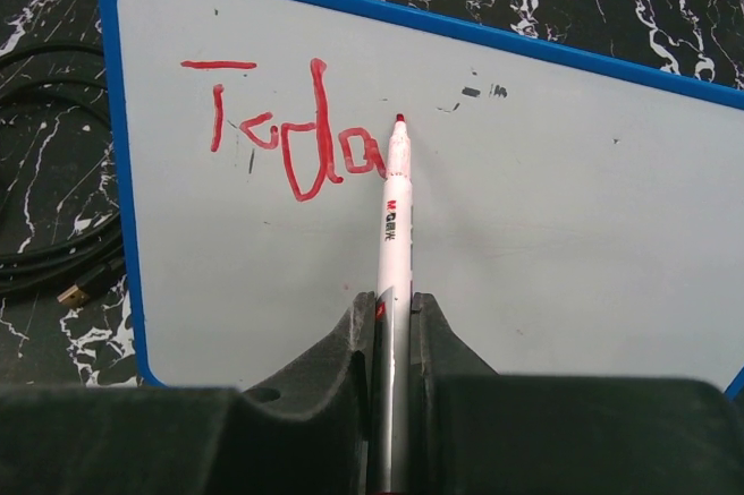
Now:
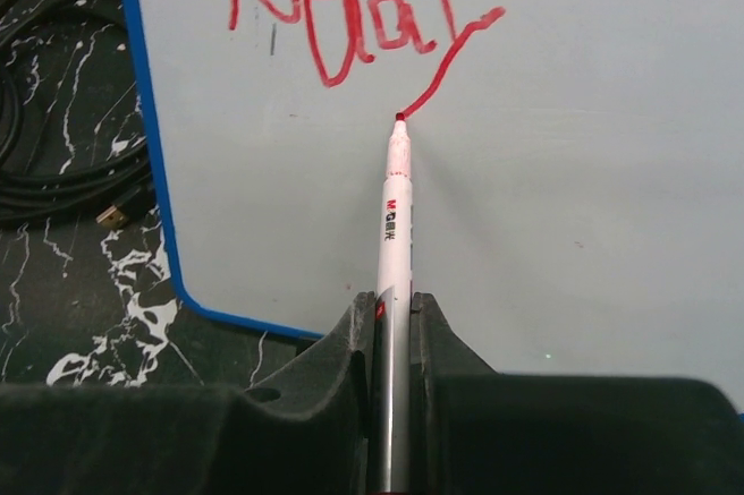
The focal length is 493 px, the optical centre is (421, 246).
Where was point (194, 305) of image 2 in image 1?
[155, 381]
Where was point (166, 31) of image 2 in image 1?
[151, 146]
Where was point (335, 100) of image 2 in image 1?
[306, 211]
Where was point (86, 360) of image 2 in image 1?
hidden
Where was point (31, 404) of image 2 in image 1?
on the gripper
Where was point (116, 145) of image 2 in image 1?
[78, 223]
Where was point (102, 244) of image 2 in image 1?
[61, 322]
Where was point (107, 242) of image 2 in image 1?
[66, 321]
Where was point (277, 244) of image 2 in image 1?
[244, 327]
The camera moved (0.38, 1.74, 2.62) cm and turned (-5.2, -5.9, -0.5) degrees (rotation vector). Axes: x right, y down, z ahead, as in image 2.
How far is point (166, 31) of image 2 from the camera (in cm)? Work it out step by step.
In image 1: (151, 146)
Lens distortion: small
With the camera's turn undone = (151, 146) rotated by (5.2, 5.9, 0.5) degrees = (210, 102)
Disparity in y = 102 - 31 = 71 px
Pixels from centre = 102 - 246 = -144 px
Depth = (focal length * move down - pixels from centre * move ahead) / disparity = (493 * 1.74 - (-144) * 2.62) / 71 = (857.82 - (-377.28)) / 71 = 1235.1 / 71 = 17.4 cm
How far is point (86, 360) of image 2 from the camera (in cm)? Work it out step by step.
In image 1: hidden, so can't triangulate
Estimated depth: about 26.2 cm
